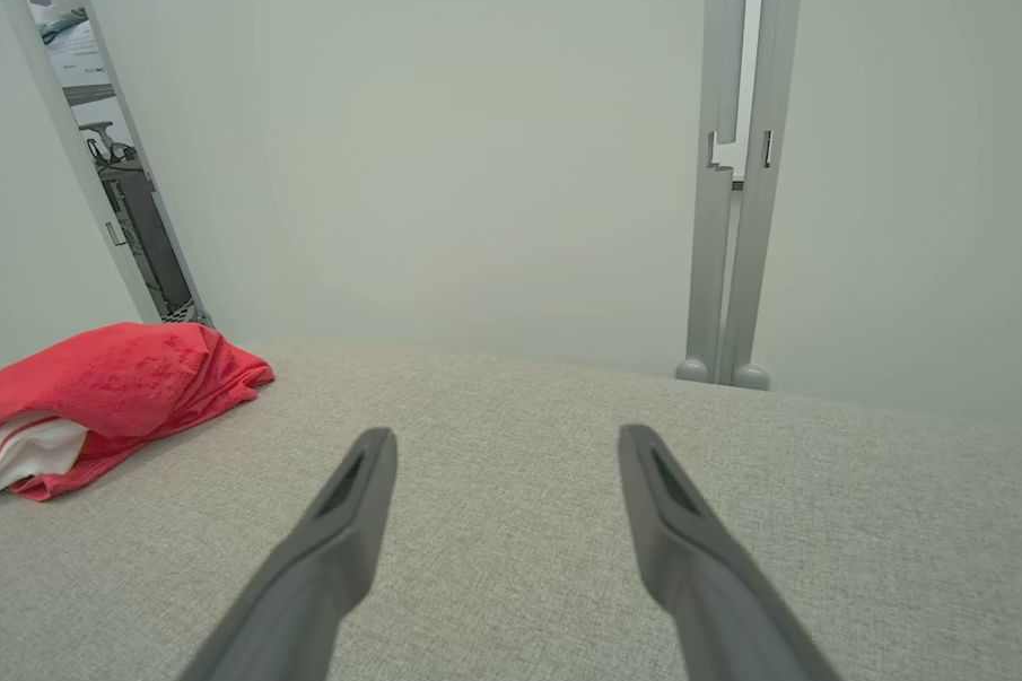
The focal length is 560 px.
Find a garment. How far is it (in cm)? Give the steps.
Position in the image: (93, 401)
Opposite edges: (67, 340), (127, 459)
Apparent size = sqrt((127 - 67)^2 + (459 - 340)^2) = 133 px
Physical size ≈ 9.3 cm
Depth = focal length * physical size / apparent size = 560 * 9.3 / 133 = 39.2 cm
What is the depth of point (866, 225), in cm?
54.6
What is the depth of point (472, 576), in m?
0.262
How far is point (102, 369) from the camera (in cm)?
36.9
